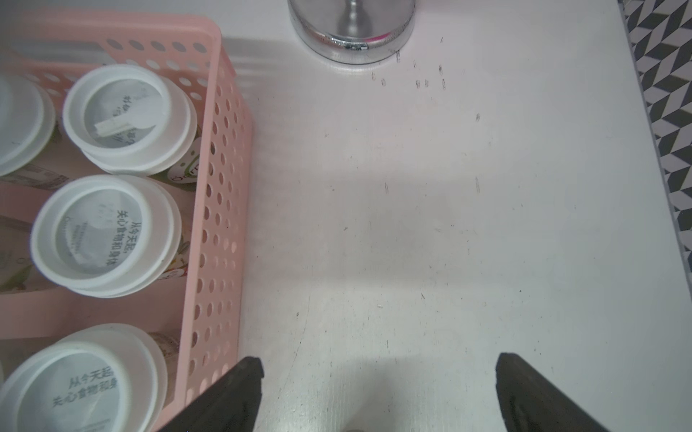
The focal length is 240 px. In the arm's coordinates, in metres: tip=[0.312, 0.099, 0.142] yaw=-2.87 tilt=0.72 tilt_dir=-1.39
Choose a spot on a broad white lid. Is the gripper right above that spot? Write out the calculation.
Broad white lid: pixel (138, 152)
Spot straight below the gripper: (356, 324)
Offset right in the picture ≈ -0.148 m
Offset up in the picture ≈ 0.108 m
Picture right, in the arm's axes = (cos(yaw), sin(yaw)) = (cos(-2.87), sin(-2.87)) = (-0.963, -0.268)
Picture up, in the arm's axes = (-sin(yaw), cos(yaw)) = (0.268, -0.963)
Move = offset right * picture right + offset up * picture up = -0.148 * (-0.963, -0.268) + 0.108 * (0.268, -0.963) = (0.171, -0.064) m
Target = tip + move = (0.312, 0.099) + (0.171, -0.064) = (0.483, 0.035) m
Length of the move = sqrt(0.171^2 + (-0.064)^2) = 0.183 m
Lined up (within 0.02 m)? 0.183 >= 0.02, so no
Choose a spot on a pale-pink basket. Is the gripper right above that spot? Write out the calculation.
Pale-pink basket: pixel (171, 44)
Spot straight below the gripper: (356, 324)
Offset right in the picture ≈ -0.143 m
Offset up in the picture ≈ 0.190 m
Picture right, in the arm's axes = (cos(yaw), sin(yaw)) = (cos(-2.87), sin(-2.87)) = (-0.963, -0.268)
Picture up, in the arm's axes = (-sin(yaw), cos(yaw)) = (0.268, -0.963)
Move = offset right * picture right + offset up * picture up = -0.143 * (-0.963, -0.268) + 0.190 * (0.268, -0.963) = (0.189, -0.145) m
Target = tip + move = (0.312, 0.099) + (0.189, -0.145) = (0.501, -0.046) m
Length of the move = sqrt(0.189^2 + (-0.145)^2) = 0.238 m
Lined up (within 0.02 m)? 0.238 >= 0.02, so no
